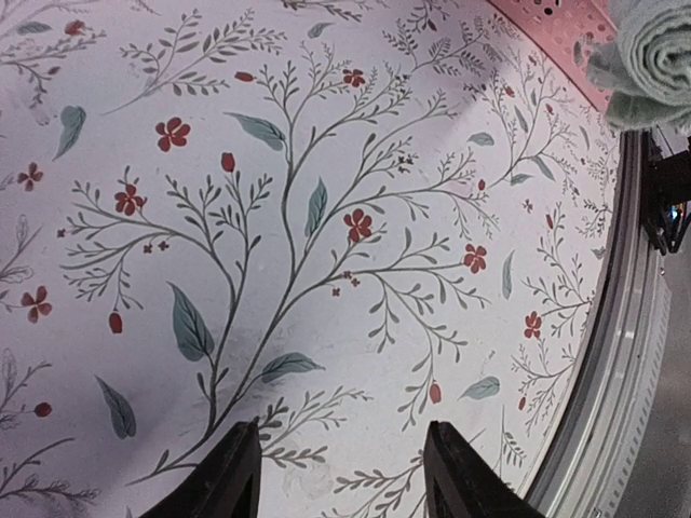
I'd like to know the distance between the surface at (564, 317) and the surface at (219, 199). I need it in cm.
I get 23.0 cm.

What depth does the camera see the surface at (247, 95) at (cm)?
16.4 cm, roughly.

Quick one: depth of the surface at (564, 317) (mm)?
The surface at (564, 317) sits about 223 mm away.

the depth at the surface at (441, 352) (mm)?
It's about 176 mm away.

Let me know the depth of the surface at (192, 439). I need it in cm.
About 12.4 cm.

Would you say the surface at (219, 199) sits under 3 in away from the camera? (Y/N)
N.

